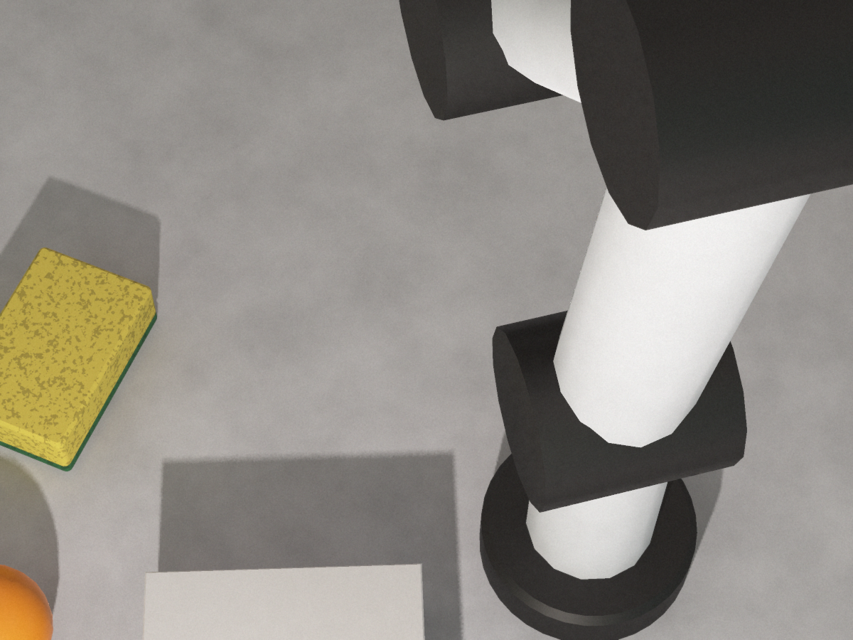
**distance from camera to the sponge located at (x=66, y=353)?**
108 cm

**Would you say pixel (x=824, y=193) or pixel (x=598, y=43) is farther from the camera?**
Pixel (x=824, y=193)

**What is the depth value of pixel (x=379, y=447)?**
109 cm

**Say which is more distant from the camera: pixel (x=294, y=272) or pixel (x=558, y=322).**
Pixel (x=294, y=272)

